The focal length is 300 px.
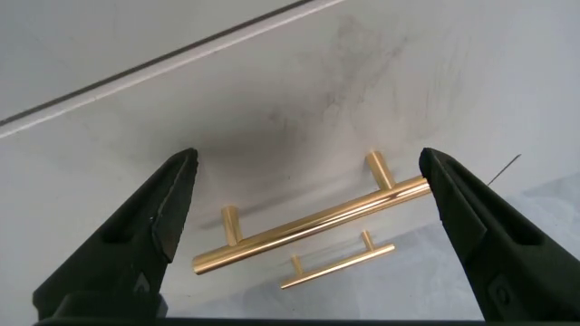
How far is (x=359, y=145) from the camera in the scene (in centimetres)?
17.5

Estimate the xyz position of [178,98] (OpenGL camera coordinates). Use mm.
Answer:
(-42, 25, -117)

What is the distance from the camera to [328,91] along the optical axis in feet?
0.44

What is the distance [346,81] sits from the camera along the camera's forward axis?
133 millimetres

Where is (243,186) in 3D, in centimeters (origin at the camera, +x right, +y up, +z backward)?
(-2.5, -1.5, -17.4)

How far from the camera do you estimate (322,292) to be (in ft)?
1.88

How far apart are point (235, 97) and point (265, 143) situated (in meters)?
0.03

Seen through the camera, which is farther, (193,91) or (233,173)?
(233,173)

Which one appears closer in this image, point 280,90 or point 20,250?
point 280,90

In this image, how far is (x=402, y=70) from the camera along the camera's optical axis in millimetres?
138

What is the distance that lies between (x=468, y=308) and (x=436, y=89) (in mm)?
509

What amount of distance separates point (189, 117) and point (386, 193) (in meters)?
0.11

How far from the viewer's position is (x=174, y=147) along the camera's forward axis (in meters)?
0.14

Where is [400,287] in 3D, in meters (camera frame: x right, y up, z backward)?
(0.210, -0.234, -0.545)

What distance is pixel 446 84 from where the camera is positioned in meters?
0.15

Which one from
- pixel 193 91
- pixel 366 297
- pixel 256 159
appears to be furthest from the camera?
pixel 366 297

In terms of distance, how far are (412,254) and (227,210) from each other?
19.28 inches

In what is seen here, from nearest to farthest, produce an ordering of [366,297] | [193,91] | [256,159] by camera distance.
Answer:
[193,91]
[256,159]
[366,297]

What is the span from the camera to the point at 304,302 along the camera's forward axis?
22.26 inches

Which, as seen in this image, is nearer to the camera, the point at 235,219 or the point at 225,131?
the point at 225,131

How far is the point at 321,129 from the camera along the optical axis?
0.15 metres

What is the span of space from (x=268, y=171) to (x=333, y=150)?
39 millimetres

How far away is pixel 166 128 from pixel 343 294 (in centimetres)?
53.7
